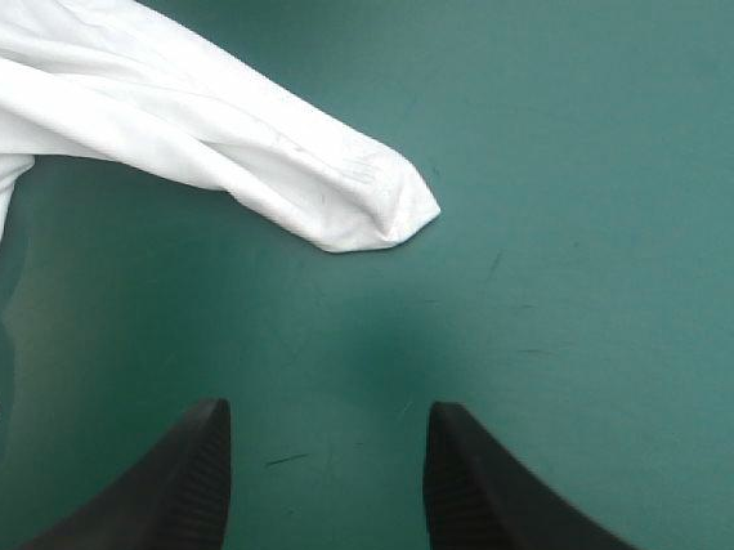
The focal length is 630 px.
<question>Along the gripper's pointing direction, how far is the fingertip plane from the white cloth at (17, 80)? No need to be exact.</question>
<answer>Approximately 25 cm.</answer>
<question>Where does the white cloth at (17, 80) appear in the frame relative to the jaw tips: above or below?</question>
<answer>In the frame, the white cloth at (17, 80) is above the jaw tips.</answer>
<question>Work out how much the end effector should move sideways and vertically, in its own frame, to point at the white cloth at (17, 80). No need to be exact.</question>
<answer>Move the gripper 16 cm to the left and 5 cm up.</answer>
